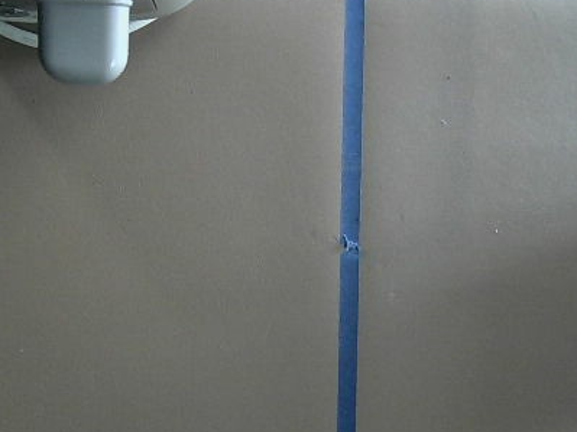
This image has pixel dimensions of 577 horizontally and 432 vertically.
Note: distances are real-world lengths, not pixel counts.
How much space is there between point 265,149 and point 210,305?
0.086 meters

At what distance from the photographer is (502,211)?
1.201ft

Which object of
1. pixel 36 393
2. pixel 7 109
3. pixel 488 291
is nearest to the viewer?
pixel 7 109

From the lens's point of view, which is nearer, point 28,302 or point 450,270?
point 28,302

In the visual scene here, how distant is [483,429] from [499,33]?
211 millimetres

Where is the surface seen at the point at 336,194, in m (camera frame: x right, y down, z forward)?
(0.024, -0.011, 0.353)

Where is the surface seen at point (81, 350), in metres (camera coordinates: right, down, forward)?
(-0.108, 0.070, 0.347)

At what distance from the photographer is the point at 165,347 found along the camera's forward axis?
353 millimetres

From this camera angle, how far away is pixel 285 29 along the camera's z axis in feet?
1.100

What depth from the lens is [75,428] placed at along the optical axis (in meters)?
0.353

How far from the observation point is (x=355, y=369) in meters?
0.369

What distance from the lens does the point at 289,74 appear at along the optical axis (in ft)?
1.113

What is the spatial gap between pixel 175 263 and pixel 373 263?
0.104 meters

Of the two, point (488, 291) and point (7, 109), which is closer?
point (7, 109)

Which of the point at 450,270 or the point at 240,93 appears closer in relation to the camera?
the point at 240,93

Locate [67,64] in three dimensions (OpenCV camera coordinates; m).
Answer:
(-0.067, -0.046, 0.196)

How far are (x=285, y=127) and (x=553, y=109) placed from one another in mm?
139

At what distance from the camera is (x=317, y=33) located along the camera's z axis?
33.8 centimetres

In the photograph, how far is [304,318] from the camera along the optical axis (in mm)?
361

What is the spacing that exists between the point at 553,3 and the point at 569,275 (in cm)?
14.3

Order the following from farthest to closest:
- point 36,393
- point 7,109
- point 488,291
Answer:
point 488,291
point 36,393
point 7,109

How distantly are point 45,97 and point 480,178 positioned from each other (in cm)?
22.7

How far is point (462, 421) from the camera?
38.2 cm
